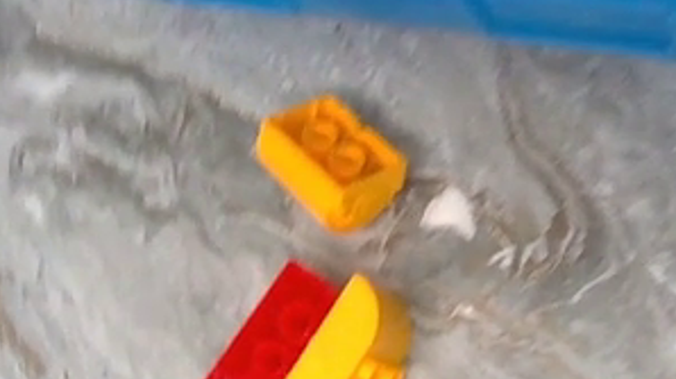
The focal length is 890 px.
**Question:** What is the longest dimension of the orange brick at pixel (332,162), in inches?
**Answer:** 2 in

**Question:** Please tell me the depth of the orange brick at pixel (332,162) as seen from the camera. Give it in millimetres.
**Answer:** 320 mm

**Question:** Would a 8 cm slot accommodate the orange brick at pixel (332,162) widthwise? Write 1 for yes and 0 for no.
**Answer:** 1

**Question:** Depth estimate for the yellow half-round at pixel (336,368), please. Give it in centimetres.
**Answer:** 29 cm

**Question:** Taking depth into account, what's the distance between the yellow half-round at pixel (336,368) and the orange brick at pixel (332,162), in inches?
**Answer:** 3 in

